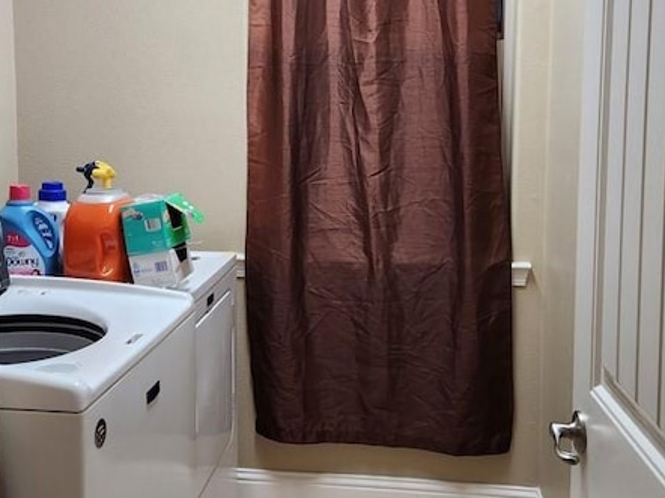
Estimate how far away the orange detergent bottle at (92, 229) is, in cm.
193.4
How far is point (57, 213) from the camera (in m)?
2.176
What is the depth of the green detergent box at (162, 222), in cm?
192.1
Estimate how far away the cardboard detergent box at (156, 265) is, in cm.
192.2
